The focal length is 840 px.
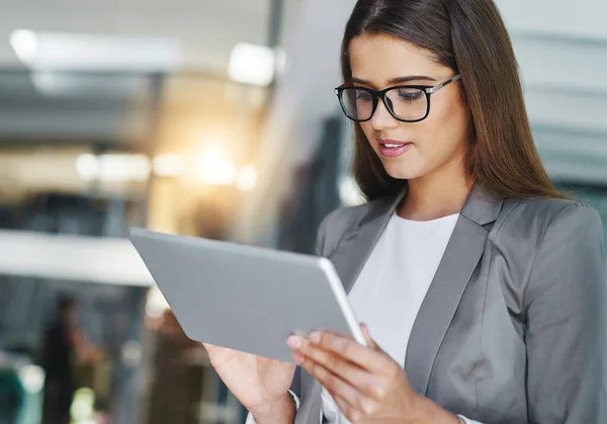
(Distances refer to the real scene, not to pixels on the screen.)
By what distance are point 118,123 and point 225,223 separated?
105 centimetres

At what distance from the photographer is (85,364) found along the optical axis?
5777 millimetres

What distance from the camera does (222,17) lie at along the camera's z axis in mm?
5566

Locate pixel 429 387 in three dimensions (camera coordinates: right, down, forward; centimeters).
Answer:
(23, 32, 152)

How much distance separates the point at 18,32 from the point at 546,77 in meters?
3.47

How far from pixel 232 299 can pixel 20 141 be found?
16.1 ft

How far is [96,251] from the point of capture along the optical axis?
574 centimetres

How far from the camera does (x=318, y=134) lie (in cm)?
534

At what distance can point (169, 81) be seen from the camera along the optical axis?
5941 mm

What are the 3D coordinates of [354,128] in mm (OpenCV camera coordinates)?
(123, -202, 2018)

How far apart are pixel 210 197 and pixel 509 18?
2.71m

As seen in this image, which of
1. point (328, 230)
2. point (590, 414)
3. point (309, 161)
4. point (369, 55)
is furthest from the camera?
point (309, 161)

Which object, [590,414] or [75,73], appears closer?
[590,414]

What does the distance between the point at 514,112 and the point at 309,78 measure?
3.28m

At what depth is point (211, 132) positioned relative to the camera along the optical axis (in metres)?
5.95

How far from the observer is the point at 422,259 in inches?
68.2

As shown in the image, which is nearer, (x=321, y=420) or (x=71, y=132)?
(x=321, y=420)

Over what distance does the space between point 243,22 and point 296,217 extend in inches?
52.9

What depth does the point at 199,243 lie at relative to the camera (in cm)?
132

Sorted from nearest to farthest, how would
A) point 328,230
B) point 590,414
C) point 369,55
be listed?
point 590,414 < point 369,55 < point 328,230

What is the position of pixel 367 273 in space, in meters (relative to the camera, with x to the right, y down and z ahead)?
(0.14, 0.13, 1.82)

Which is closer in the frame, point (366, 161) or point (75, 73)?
point (366, 161)

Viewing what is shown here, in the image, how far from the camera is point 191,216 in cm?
574
